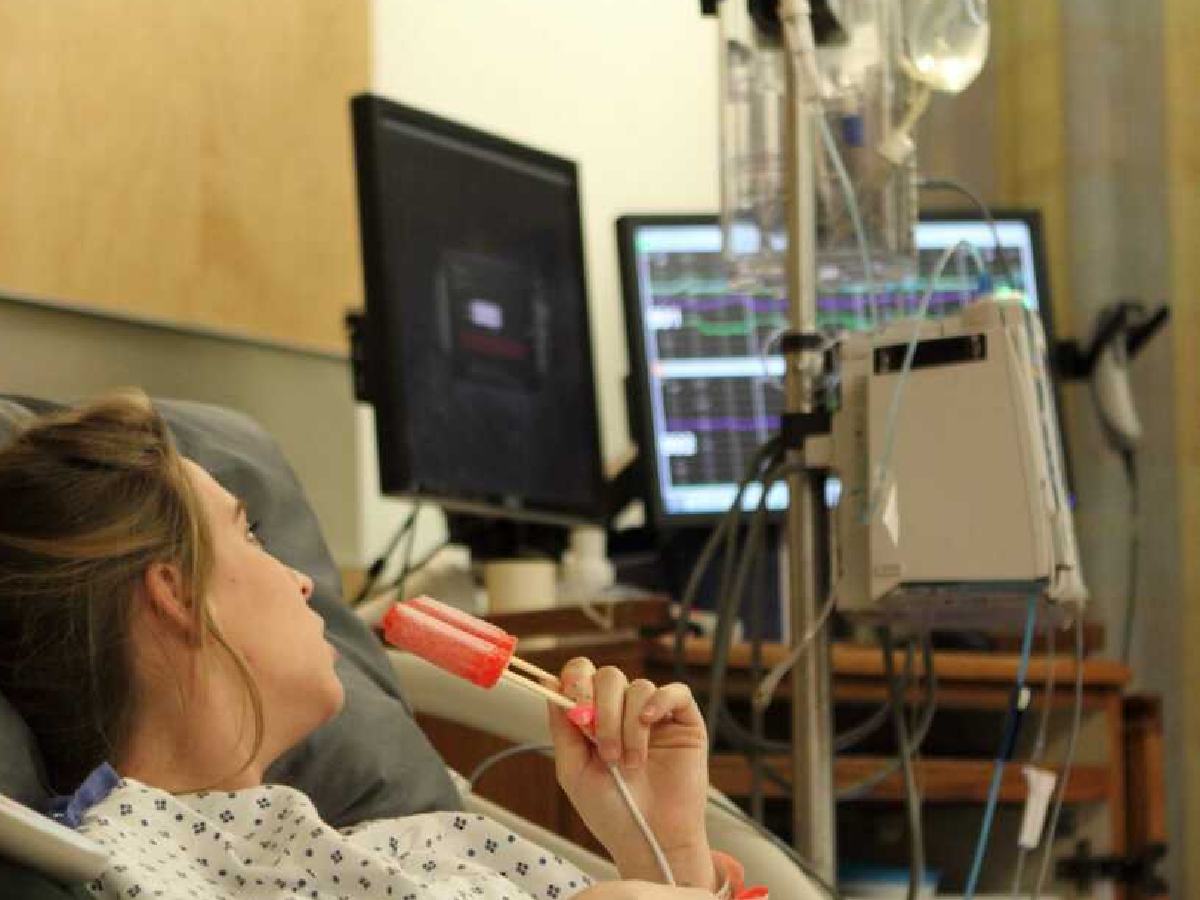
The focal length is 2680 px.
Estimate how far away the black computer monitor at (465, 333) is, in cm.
233.2
